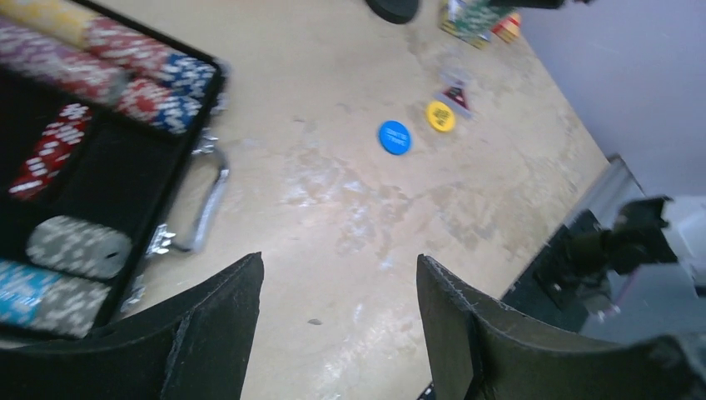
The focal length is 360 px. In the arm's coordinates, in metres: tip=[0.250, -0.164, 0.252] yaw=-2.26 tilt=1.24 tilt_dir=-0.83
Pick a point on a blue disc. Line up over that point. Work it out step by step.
Blue disc: pixel (395, 137)
Going straight down, the gripper lands at: (251, 308)
Gap right in the picture ≈ 0.166 m
Gap up in the picture ≈ 0.231 m
Picture right, in the arm's axes = (cos(yaw), sin(yaw)) = (cos(-2.26), sin(-2.26)) = (-0.636, -0.772)
Picture up, in the arm's axes = (-sin(yaw), cos(yaw)) = (0.772, -0.636)
Move = gap right × picture right + gap up × picture up = 0.166 × (-0.636, -0.772) + 0.231 × (0.772, -0.636) = (0.073, -0.275) m
Target = tip + move = (0.250, -0.164) + (0.073, -0.275) = (0.323, -0.439) m
Distance to move = √(0.073² + (-0.275)²) = 0.285 m
Lined up already (within 0.02 m)? 0.285 ≥ 0.02, so no
